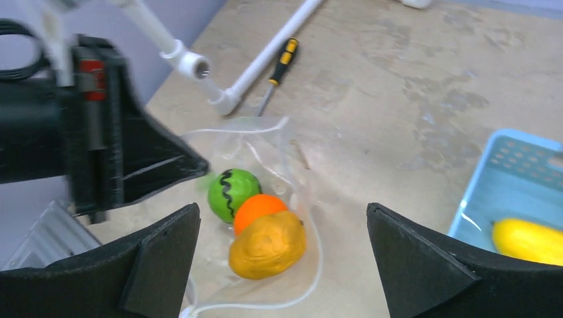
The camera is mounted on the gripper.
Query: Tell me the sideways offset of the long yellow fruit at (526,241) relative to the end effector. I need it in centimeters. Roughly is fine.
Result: 27 centimeters right.
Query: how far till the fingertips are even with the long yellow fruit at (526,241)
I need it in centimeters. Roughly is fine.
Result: About 7 centimeters.
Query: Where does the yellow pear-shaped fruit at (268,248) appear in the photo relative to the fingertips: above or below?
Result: Below.
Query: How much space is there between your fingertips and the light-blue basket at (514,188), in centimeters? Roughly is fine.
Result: About 38 centimeters.
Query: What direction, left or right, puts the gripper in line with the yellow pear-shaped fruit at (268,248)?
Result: Left.
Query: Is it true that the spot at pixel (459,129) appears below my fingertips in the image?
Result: No.
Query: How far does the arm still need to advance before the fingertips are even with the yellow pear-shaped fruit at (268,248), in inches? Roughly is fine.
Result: About 2 inches.
